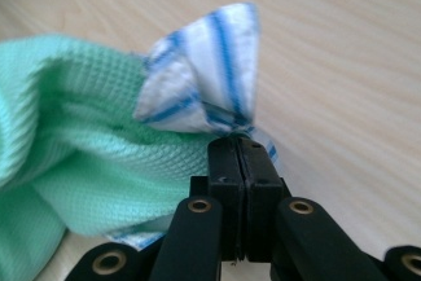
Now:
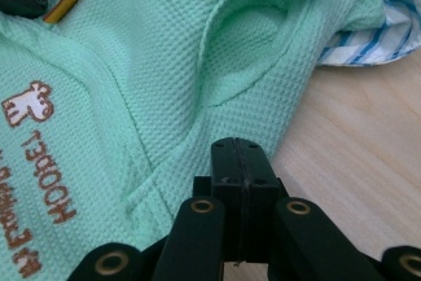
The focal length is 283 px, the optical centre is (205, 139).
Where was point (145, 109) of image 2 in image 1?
hidden
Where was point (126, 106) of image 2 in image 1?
hidden
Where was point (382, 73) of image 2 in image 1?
hidden
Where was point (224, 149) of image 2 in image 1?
on the gripper
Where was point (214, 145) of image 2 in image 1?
on the gripper
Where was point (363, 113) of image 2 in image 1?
hidden
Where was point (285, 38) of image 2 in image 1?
hidden
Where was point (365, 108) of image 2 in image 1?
hidden
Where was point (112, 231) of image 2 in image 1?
out of view
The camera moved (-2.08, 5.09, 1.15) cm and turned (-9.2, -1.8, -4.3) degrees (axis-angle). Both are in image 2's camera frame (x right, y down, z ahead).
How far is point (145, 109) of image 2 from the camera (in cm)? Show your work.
In image 1: hidden, so can't triangulate
Depth by eye ≈ 10.0 cm
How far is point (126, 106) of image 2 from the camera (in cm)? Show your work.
In image 1: hidden, so can't triangulate
Depth by eye ≈ 10.5 cm
